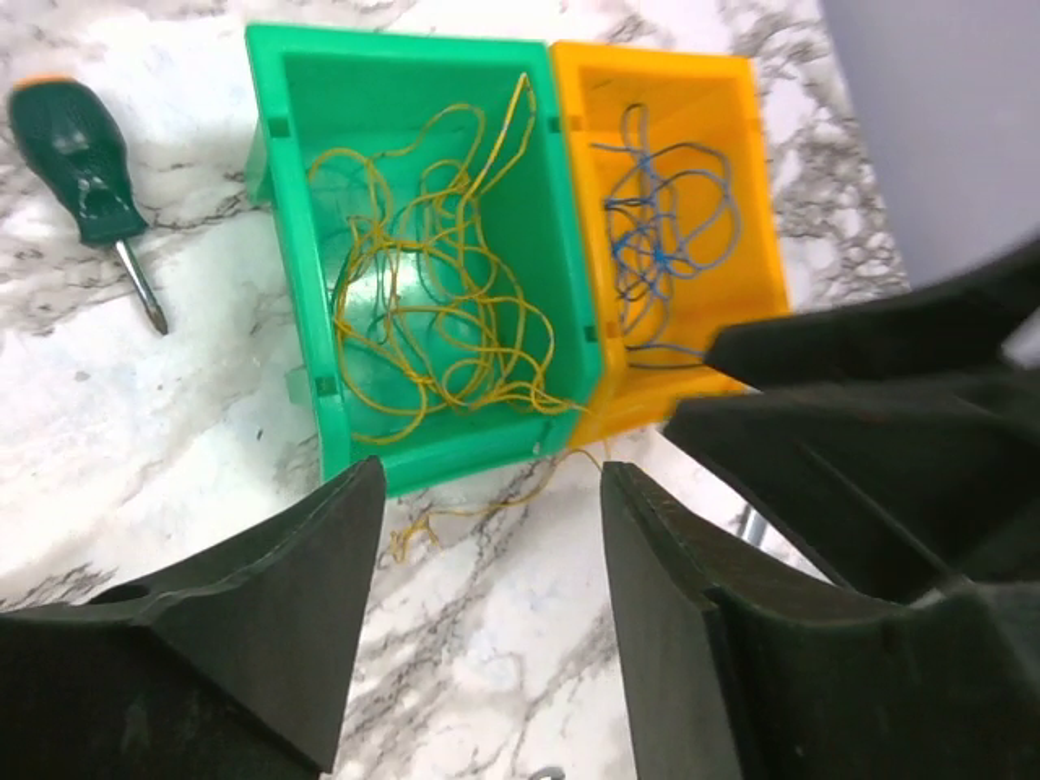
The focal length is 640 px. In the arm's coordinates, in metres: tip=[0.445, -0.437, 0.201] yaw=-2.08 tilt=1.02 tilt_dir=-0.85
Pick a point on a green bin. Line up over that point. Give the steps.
Green bin: pixel (294, 242)
Spot straight below the gripper: (339, 457)
Gap right in the picture ≈ -0.033 m
Gap up in the picture ≈ 0.076 m
Picture right, in the arm's axes = (cos(yaw), sin(yaw)) = (cos(-2.08), sin(-2.08)) = (-0.487, -0.873)
Picture up, in the arm's axes = (-sin(yaw), cos(yaw)) = (0.873, -0.487)
Move = gap right × picture right + gap up × picture up = -0.033 × (-0.487, -0.873) + 0.076 × (0.873, -0.487) = (0.082, -0.008) m
New position = tip + move = (0.445, -0.437) + (0.082, -0.008) = (0.527, -0.445) m
Distance to move = √(0.082² + (-0.008)²) = 0.082 m
Lined up to begin with (within 0.02 m)? 0.082 ≥ 0.02, so no
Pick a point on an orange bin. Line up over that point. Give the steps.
Orange bin: pixel (756, 197)
Spot straight below the gripper: (339, 457)
Gap right in the picture ≈ 0.189 m
Gap up in the picture ≈ 0.131 m
Picture right, in the arm's axes = (cos(yaw), sin(yaw)) = (cos(-2.08), sin(-2.08)) = (-0.487, -0.873)
Picture up, in the arm's axes = (-sin(yaw), cos(yaw)) = (0.873, -0.487)
Move = gap right × picture right + gap up × picture up = 0.189 × (-0.487, -0.873) + 0.131 × (0.873, -0.487) = (0.022, -0.229) m
New position = tip + move = (0.445, -0.437) + (0.022, -0.229) = (0.467, -0.666) m
Distance to move = √(0.022² + (-0.229)²) = 0.230 m
Lined up to begin with (within 0.02 m)? 0.230 ≥ 0.02, so no
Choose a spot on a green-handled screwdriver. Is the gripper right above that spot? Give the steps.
Green-handled screwdriver: pixel (90, 173)
Spot straight below the gripper: (339, 457)
Gap right in the picture ≈ -0.099 m
Gap up in the picture ≈ 0.107 m
Picture right, in the arm's axes = (cos(yaw), sin(yaw)) = (cos(-2.08), sin(-2.08)) = (-0.487, -0.873)
Picture up, in the arm's axes = (-sin(yaw), cos(yaw)) = (0.873, -0.487)
Move = gap right × picture right + gap up × picture up = -0.099 × (-0.487, -0.873) + 0.107 × (0.873, -0.487) = (0.142, 0.034) m
New position = tip + move = (0.445, -0.437) + (0.142, 0.034) = (0.587, -0.403) m
Distance to move = √(0.142² + 0.034²) = 0.146 m
Lined up (within 0.02 m)? 0.146 ≥ 0.02, so no
